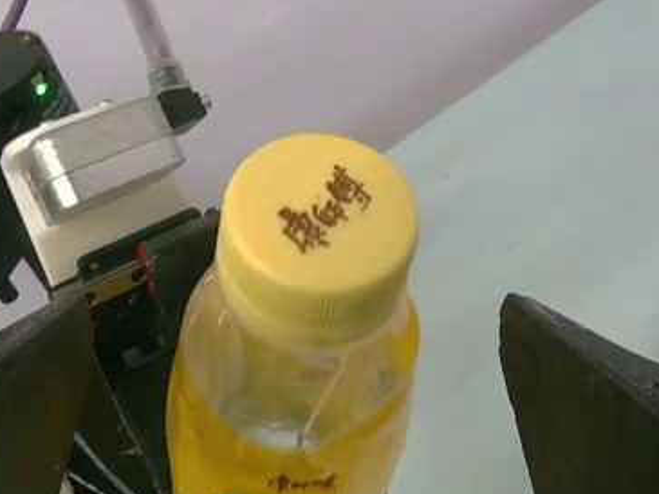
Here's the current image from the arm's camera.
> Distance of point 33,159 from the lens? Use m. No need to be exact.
It's about 0.21 m away.
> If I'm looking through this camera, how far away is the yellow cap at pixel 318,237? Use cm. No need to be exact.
Estimated at 10 cm.
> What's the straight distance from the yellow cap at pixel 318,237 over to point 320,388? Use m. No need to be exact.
Around 0.04 m, point to point.
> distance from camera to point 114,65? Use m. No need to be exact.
Close to 0.75 m.
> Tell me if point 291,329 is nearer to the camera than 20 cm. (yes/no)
Yes
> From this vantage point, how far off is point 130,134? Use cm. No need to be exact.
Approximately 21 cm.
